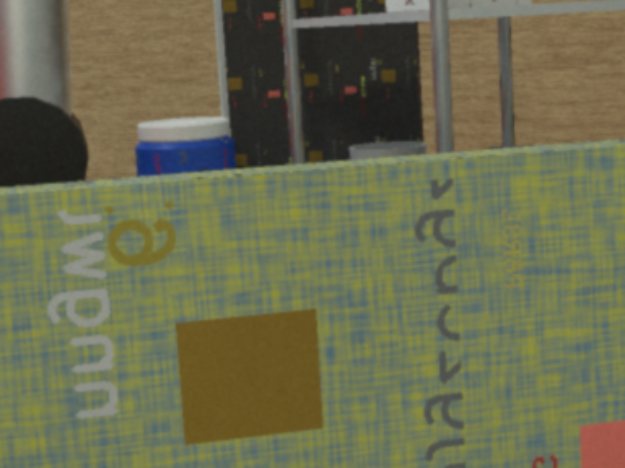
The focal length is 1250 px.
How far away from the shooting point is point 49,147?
40.45 inches

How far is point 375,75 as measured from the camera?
3.683 ft

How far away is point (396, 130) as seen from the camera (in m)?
1.13

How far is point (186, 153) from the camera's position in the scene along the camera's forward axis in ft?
3.41

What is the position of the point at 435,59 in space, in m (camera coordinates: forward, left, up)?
(0.713, -0.071, 0.101)

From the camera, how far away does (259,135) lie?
114.6 cm

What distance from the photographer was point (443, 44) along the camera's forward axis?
0.71 metres

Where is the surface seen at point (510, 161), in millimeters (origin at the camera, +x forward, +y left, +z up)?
(402, -64, 23)

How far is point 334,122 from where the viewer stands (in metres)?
1.14

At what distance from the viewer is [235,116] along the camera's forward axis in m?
1.15

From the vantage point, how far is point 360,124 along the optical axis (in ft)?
3.71

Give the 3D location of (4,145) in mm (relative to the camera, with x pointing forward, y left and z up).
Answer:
(1021, 251, 72)
